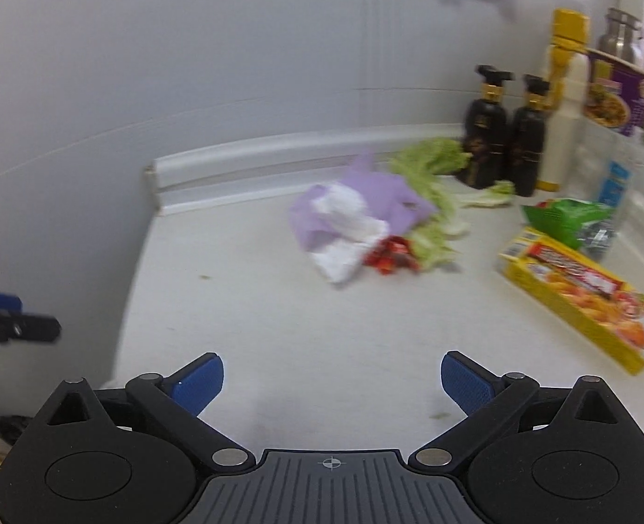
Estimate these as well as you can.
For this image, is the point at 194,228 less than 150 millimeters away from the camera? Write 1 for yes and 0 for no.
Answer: 0
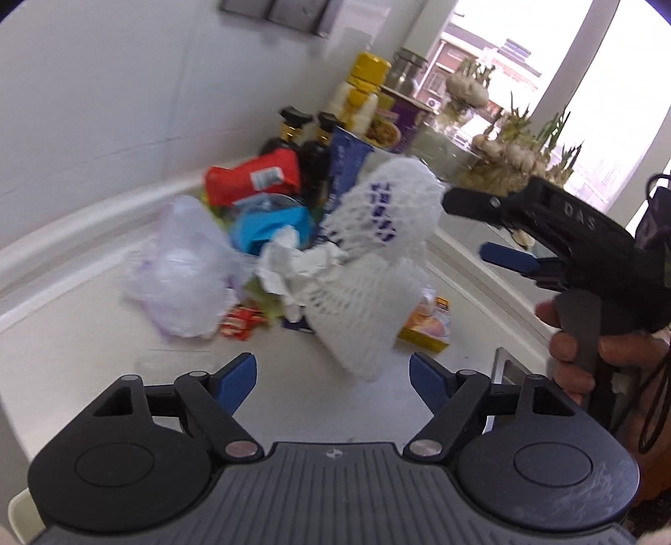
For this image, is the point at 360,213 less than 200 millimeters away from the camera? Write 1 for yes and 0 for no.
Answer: 0
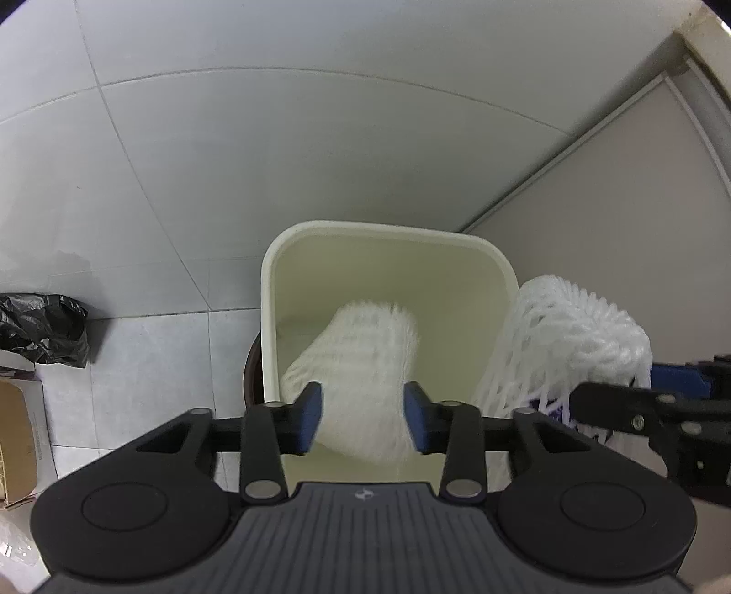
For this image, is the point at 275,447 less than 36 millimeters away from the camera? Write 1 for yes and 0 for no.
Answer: 0
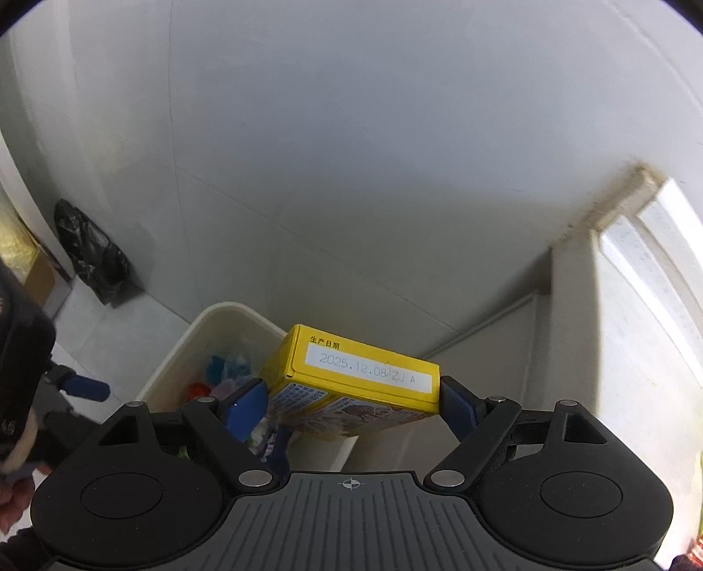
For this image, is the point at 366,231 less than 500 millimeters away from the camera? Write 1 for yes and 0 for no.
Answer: 1
